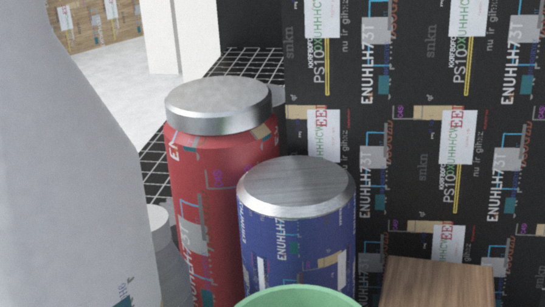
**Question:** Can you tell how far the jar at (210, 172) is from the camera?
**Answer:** ~0.372 metres

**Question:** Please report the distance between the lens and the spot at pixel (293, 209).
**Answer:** ~0.325 metres

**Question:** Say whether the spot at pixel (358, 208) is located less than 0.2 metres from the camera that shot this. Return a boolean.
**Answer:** false

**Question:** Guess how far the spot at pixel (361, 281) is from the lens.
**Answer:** ~0.428 metres

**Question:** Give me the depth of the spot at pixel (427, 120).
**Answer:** ~0.370 metres

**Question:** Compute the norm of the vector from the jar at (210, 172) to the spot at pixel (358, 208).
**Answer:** ~0.099 metres

